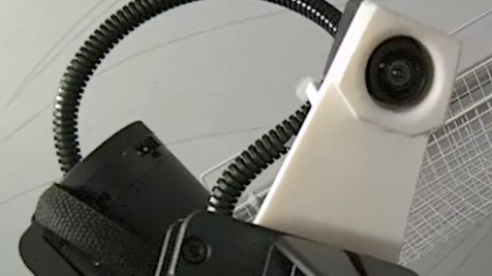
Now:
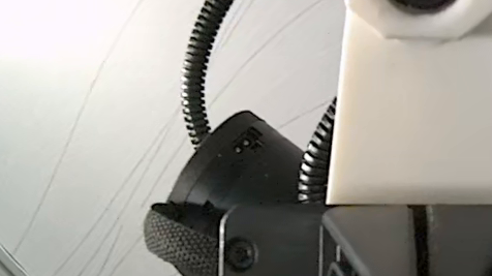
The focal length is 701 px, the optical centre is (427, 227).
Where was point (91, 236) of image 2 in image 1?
out of view
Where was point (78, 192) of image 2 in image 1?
out of view
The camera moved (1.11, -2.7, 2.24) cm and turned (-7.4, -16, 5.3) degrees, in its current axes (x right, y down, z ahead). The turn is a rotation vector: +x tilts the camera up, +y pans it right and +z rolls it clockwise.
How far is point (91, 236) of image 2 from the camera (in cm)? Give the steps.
In image 1: out of view, so can't triangulate
Estimated depth ~ 70.9 cm
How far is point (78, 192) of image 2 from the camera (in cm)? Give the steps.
In image 1: out of view, so can't triangulate
Estimated depth ~ 69.6 cm
